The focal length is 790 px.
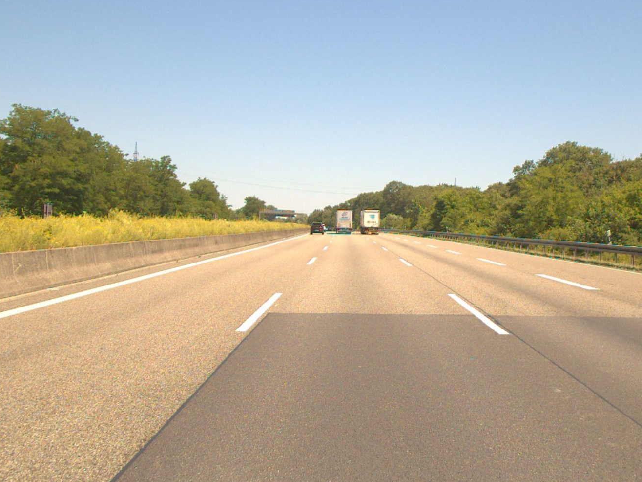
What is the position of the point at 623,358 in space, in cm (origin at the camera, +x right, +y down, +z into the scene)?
(350, 130, 895)

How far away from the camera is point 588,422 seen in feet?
20.0

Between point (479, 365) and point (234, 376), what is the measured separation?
106 inches

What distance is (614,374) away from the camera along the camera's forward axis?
793 centimetres

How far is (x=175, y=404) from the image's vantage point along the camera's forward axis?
671cm

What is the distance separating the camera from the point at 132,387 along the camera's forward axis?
7.44 m

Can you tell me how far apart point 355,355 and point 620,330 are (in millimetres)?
4571

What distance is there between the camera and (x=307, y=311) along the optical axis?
542 inches

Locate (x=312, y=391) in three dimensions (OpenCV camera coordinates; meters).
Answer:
(-0.07, 1.30, 7.21)

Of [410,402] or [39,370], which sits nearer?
[410,402]

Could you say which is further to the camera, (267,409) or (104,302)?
(104,302)

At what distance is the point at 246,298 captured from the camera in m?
15.9

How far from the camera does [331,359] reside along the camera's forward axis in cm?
898

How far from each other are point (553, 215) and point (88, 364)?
158ft

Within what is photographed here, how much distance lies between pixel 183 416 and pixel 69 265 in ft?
47.4

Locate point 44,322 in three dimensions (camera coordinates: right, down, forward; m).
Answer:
(-4.06, 1.13, 11.97)

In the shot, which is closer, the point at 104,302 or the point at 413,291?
the point at 104,302

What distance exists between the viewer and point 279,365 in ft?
27.7

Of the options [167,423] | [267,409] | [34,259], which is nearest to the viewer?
[167,423]

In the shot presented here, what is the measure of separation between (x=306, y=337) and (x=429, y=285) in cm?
941

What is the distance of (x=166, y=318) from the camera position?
12.6 m

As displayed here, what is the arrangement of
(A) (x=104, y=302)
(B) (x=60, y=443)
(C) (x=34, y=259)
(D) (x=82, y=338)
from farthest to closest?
(C) (x=34, y=259) > (A) (x=104, y=302) > (D) (x=82, y=338) > (B) (x=60, y=443)

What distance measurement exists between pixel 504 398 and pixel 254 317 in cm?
639
